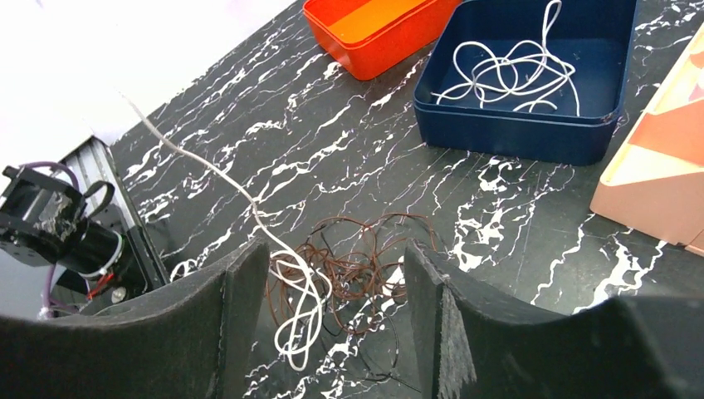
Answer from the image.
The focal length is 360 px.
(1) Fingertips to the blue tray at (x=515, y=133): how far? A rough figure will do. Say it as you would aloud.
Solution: Twenty-six centimetres
